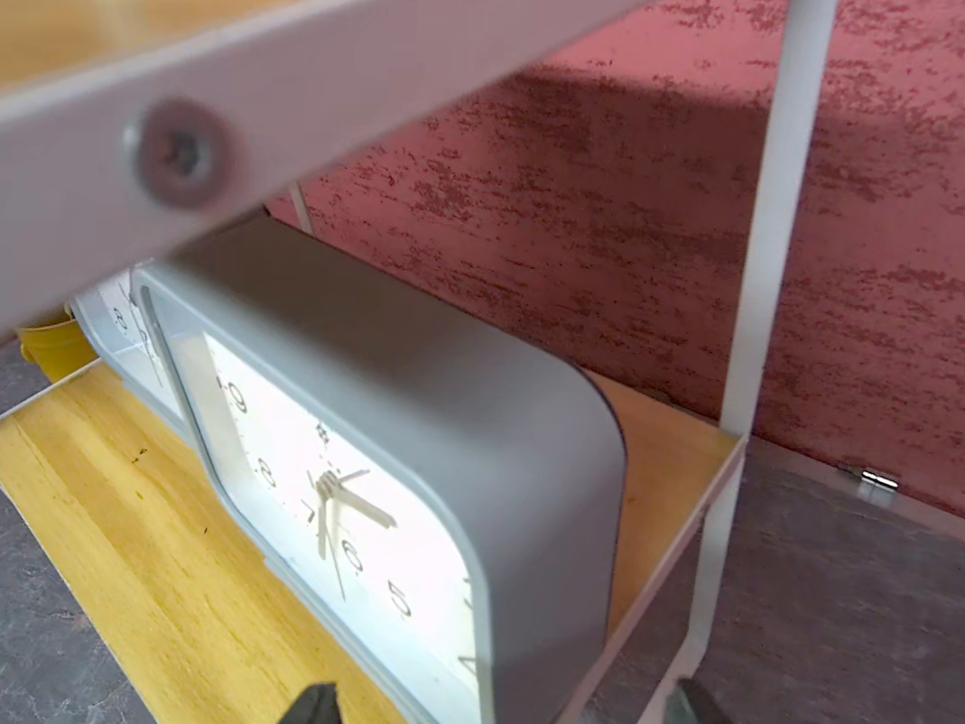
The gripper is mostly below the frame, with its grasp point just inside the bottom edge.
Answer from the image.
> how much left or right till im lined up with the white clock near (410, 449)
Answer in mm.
The lateral shift required before the jaws line up with the white clock near (410, 449) is 16 mm left.
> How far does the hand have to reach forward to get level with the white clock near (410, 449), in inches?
Along the tool axis, the white clock near (410, 449) sits beyond the tool tip by 1.1 in.
